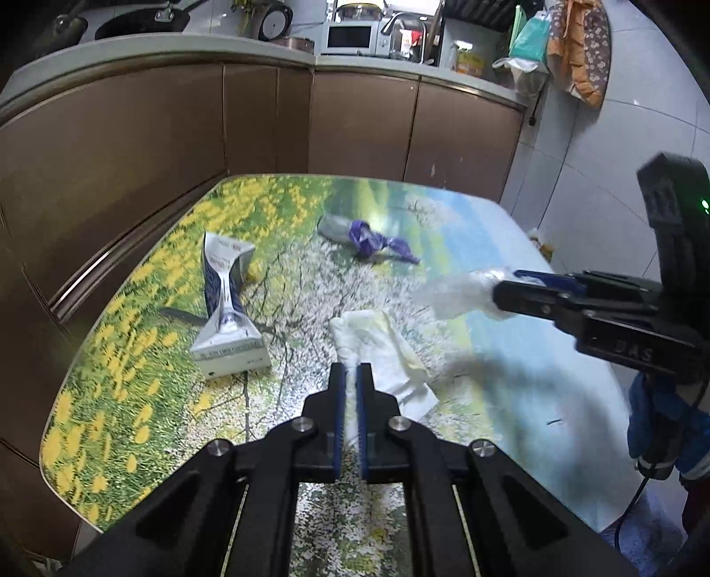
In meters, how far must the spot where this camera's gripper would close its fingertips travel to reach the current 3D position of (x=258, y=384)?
0.09

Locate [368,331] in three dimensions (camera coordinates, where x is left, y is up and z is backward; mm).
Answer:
(-10, -18, -149)

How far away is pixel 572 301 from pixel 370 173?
1169 mm

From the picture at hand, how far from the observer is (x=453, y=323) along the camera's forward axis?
24.2cm

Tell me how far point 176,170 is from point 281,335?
1.639ft

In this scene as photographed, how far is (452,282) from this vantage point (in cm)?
15.6

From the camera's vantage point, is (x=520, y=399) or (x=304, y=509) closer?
(x=304, y=509)

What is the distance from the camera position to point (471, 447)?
61 millimetres

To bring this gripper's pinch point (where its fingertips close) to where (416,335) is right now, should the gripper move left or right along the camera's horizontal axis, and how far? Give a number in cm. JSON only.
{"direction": "right", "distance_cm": 5.6}

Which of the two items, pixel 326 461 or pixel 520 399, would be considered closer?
pixel 326 461

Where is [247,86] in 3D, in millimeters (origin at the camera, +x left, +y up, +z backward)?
(291, 596, -552)

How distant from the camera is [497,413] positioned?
6.88 inches

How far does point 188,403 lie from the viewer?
16.2 cm

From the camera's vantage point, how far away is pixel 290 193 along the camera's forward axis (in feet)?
1.41

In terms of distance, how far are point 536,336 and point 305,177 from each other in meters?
0.47

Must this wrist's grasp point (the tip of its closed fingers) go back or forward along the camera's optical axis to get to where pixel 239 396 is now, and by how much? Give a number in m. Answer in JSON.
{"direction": "forward", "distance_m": 0.043}

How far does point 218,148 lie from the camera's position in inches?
21.98

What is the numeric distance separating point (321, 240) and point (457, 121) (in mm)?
970

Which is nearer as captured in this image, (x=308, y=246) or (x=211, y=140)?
(x=308, y=246)

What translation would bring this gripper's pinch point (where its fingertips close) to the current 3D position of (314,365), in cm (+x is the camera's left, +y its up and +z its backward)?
(2.7, -1.5, -6.9)

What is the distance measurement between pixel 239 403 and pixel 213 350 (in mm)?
42

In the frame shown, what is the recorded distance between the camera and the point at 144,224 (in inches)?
16.01

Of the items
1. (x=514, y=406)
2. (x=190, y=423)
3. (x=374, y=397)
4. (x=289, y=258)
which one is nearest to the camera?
(x=374, y=397)

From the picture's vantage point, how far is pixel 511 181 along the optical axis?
92.3cm

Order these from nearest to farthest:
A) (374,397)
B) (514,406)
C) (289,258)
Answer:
(374,397) → (514,406) → (289,258)

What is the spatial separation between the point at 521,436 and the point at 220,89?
2.688 ft

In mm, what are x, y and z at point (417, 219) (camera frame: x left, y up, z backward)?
(-100, 120, -391)
